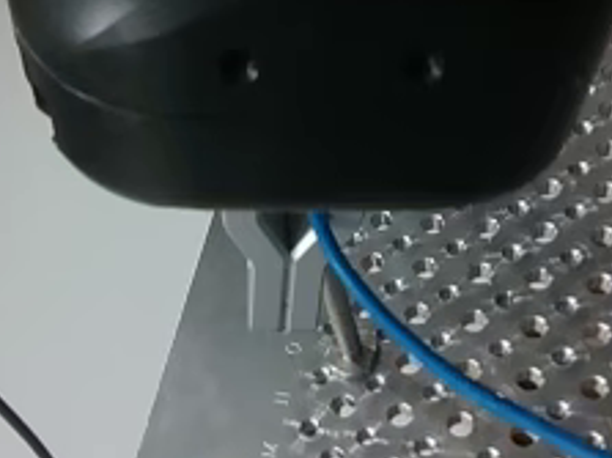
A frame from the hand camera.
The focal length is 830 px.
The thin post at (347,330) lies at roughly 28.4 centimetres from the camera.
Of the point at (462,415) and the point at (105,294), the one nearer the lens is the point at (462,415).
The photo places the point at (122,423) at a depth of 100.5 centimetres.
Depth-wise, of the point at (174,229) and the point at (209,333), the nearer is the point at (209,333).
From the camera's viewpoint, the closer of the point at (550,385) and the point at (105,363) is the point at (550,385).
